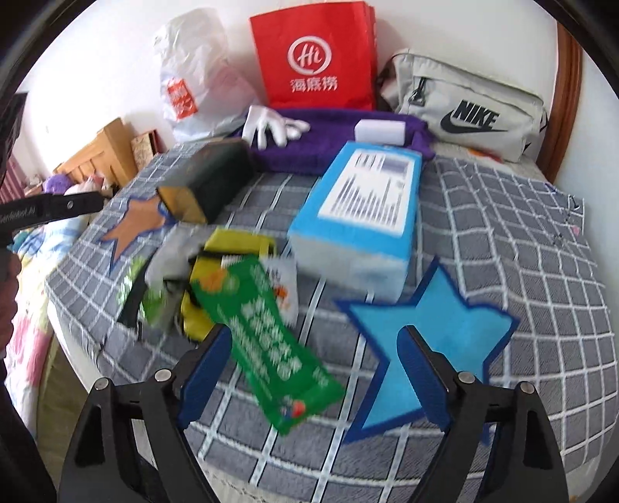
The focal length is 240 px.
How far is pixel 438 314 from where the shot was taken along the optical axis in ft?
0.562

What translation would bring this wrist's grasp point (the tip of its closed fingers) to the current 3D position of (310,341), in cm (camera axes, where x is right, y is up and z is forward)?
(-0.4, -2.2, 4.3)

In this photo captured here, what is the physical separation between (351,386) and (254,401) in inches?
2.80

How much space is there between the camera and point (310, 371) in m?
0.153

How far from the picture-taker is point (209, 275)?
15.6 cm

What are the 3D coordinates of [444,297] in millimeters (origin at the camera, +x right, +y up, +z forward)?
(111, -29, 181)

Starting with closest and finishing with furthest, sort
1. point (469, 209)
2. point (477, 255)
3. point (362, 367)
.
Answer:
point (362, 367) → point (477, 255) → point (469, 209)

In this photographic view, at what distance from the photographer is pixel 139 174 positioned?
416mm

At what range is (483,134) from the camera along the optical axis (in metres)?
0.313

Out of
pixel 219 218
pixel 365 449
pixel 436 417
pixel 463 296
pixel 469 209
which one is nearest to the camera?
pixel 436 417

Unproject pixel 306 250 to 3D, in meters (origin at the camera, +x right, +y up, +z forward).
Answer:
(-0.006, 0.010, 0.178)

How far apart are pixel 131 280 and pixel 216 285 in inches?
4.55

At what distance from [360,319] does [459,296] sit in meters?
0.091

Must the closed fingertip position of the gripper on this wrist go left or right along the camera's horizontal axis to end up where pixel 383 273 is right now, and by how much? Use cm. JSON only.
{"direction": "right", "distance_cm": 4.7}

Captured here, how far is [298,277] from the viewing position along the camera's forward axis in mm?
210

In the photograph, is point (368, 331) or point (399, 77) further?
point (399, 77)

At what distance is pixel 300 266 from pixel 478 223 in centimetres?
20.0

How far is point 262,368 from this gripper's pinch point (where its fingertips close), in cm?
5.1

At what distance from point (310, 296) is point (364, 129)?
0.293 metres

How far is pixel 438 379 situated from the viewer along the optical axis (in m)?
0.068

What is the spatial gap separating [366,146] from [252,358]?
23.2 centimetres

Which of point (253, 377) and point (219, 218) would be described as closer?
point (253, 377)

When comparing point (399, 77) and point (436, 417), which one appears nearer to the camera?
point (436, 417)

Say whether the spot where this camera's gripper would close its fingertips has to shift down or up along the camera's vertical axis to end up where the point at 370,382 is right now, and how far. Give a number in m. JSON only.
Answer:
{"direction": "down", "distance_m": 0.047}

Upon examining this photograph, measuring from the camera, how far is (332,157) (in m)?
0.275

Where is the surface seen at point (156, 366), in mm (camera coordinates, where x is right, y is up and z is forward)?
(-142, -93, 165)

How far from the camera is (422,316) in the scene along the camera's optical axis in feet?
0.567
